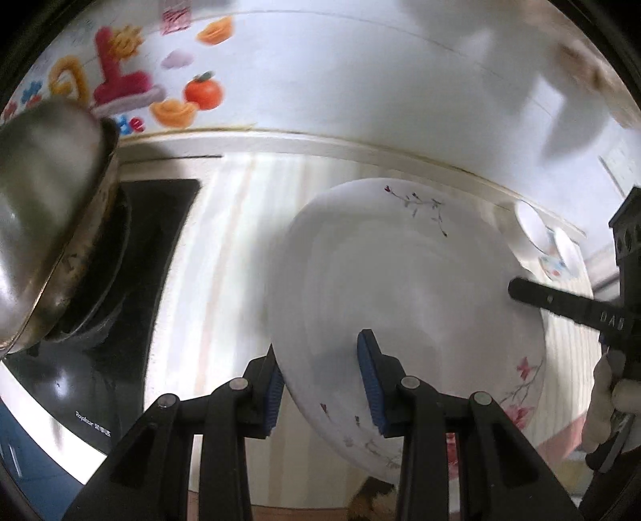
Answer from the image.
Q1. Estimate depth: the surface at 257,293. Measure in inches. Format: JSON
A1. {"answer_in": 10.8}

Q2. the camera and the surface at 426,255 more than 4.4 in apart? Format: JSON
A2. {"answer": true}

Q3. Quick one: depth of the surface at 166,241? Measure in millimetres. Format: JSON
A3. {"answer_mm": 276}

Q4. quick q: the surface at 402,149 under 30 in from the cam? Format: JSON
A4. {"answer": true}

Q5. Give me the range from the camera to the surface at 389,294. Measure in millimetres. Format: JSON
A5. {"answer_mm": 170}

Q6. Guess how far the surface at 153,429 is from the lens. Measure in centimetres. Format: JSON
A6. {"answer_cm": 5.1}

